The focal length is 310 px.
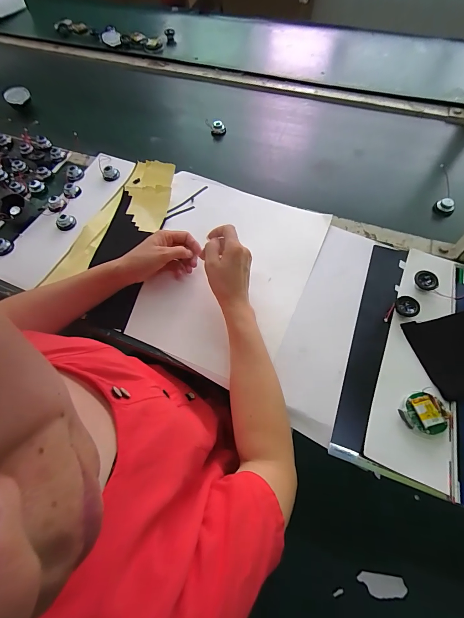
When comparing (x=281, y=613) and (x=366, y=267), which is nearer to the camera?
(x=366, y=267)

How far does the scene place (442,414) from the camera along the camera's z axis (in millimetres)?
403

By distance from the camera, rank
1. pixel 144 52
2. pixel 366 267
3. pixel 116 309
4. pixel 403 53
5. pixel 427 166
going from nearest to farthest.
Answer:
1. pixel 366 267
2. pixel 116 309
3. pixel 427 166
4. pixel 403 53
5. pixel 144 52

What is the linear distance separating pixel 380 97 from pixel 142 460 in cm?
98.8

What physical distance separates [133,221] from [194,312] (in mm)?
256

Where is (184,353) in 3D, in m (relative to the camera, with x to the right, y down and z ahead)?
(-0.074, 0.069, 0.479)

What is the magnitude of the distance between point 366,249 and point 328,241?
0.067 meters

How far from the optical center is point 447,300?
0.495 m

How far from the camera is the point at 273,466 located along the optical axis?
355mm

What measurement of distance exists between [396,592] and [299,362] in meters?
0.922

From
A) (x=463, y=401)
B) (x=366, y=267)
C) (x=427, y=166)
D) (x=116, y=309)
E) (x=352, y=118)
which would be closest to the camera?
(x=463, y=401)

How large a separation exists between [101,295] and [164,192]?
0.266 m

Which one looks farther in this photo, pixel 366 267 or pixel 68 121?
pixel 68 121

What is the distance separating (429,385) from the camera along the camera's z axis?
429 millimetres

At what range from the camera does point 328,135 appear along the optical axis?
2.422ft

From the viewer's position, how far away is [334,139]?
73.5cm

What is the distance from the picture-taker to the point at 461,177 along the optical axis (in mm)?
707

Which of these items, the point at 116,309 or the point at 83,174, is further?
the point at 83,174

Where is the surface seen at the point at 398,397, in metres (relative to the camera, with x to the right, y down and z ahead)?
(0.230, 0.123, 0.424)

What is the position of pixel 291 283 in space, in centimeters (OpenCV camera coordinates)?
(10.3, -4.5, 53.3)

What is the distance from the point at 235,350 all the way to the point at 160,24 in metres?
1.365

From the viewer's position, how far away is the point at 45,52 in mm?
1126

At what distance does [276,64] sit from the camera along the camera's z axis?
3.097ft
